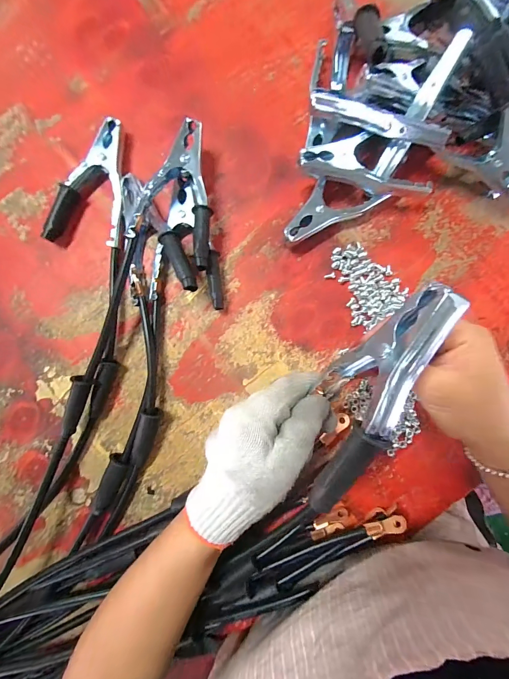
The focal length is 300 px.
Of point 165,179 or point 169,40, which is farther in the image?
point 169,40

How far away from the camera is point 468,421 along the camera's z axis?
0.215 meters

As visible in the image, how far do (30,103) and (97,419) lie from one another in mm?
367

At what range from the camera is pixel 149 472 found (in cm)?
33.1

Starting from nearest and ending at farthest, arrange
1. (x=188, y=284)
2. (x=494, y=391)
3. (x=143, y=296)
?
(x=494, y=391) < (x=188, y=284) < (x=143, y=296)

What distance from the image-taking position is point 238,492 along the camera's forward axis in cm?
20.7

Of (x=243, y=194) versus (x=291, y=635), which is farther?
(x=243, y=194)

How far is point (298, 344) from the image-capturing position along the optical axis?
33.4 cm

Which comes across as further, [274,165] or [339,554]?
[274,165]

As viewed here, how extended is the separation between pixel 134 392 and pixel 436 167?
1.375 feet

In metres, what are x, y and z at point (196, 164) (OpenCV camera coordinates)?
(-0.059, -0.176, 0.305)

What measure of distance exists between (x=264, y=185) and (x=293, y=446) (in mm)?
279

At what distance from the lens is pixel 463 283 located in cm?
33.7

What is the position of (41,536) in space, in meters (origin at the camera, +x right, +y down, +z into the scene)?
(-0.233, 0.215, 0.330)

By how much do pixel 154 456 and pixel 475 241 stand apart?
1.406 feet

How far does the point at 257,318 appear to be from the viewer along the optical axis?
336mm

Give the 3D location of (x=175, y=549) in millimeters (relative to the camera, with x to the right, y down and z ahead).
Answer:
(-60, 161, 232)

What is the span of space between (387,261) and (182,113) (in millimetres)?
289

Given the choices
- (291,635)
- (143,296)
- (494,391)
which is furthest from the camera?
(143,296)

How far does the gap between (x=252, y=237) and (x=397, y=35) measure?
0.262 metres

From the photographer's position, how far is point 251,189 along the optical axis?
1.118 feet

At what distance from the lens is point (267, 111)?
0.345 m

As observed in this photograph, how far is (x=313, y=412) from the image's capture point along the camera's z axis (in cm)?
22.1
